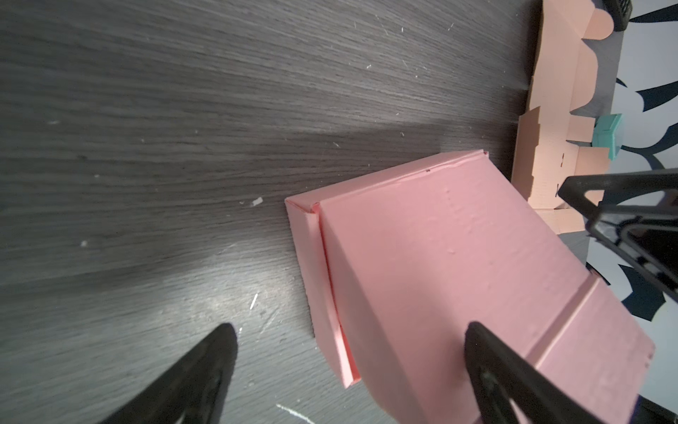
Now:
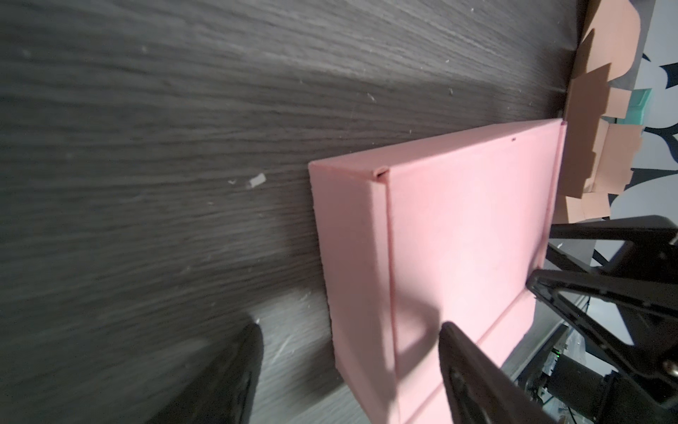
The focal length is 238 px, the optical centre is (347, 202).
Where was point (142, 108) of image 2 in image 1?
[193, 162]
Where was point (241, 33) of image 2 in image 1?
[249, 116]
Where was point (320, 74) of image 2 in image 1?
[298, 133]
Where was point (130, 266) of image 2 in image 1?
[181, 252]
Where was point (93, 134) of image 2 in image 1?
[168, 178]
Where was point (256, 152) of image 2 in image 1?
[257, 184]
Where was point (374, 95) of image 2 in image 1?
[338, 143]
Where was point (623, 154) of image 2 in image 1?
[593, 174]
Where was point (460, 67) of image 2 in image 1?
[409, 117]
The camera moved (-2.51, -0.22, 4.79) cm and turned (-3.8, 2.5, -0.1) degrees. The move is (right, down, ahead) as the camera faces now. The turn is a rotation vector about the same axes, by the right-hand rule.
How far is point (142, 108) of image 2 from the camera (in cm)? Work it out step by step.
Match in image 1: (193, 162)
Lens distortion: small
Corrected for the turn = (193, 162) rotated by (3.8, -2.5, 0.1) degrees = (176, 144)
Shift in y = 144 - 108 = 36 px
Pixels from centre = 144 - 202 = -58 px
Depth = (focal length * move down - pixels from centre * move ahead) / shift = (238 * (-0.22) - (-58) * 4.79) / 36 = (-52.36 - (-277.82)) / 36 = 225.46 / 36 = 6.3 cm
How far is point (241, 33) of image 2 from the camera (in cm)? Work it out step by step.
Match in image 1: (249, 116)
Lens distortion: small, but non-square pixels can throw off triangulation
Depth by eye: about 7.5 cm
